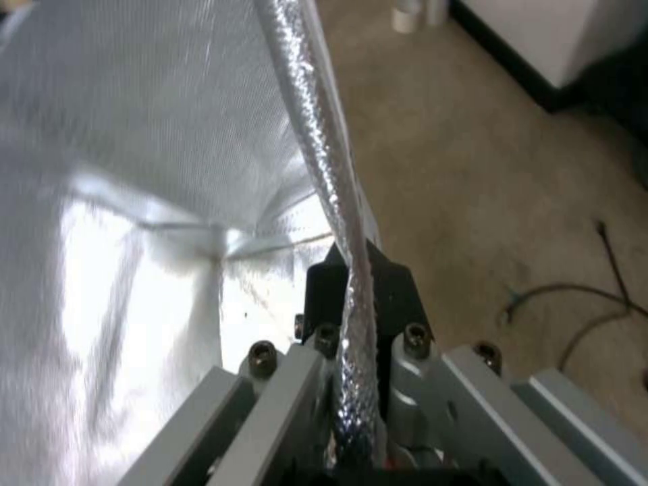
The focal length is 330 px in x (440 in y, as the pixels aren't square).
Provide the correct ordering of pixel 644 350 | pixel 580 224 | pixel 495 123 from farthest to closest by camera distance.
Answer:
pixel 495 123, pixel 580 224, pixel 644 350

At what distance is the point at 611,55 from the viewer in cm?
83.6

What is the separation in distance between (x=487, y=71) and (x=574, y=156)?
30.7cm

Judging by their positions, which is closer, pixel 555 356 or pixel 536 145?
pixel 555 356

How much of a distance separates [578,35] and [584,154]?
0.687ft

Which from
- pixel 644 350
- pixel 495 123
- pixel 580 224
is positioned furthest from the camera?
pixel 495 123

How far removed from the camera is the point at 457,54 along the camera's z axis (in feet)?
3.30

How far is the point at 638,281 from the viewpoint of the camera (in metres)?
0.64

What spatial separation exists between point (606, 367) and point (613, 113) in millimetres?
490

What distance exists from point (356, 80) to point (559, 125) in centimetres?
55.5

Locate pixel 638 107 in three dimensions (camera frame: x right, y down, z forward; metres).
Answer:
(0.735, -0.239, 0.753)

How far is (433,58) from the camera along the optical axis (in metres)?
1.01

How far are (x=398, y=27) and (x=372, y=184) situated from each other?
1.714 feet

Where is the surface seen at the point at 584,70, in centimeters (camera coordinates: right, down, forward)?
(67.1, -33.5, 82.8)

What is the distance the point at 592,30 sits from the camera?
2.455ft

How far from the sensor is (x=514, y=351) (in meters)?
0.60

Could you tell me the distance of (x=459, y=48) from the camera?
1018mm

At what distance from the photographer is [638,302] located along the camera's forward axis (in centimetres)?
62.4

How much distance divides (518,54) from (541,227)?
425mm

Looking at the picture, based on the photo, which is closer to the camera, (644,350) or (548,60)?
(644,350)

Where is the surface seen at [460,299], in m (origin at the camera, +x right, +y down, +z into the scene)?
(0.273, 0.082, 0.649)

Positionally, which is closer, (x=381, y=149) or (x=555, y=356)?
(x=555, y=356)

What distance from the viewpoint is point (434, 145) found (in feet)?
2.78
